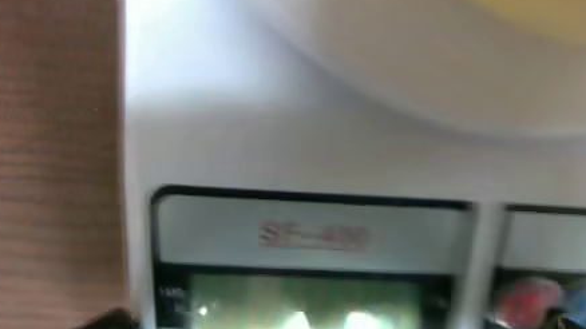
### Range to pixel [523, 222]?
Roughly 8.9 centimetres from the viewpoint.

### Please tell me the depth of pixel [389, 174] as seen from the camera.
Depth: 8.8 centimetres.

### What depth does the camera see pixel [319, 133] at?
Depth: 8.7 centimetres.

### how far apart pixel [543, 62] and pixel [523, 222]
Looks like 3.4 centimetres.

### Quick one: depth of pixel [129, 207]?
Its depth is about 9.1 centimetres.

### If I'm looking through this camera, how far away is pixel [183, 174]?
Depth: 9.0 centimetres.

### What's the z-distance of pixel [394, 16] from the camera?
Close to 7.6 centimetres.

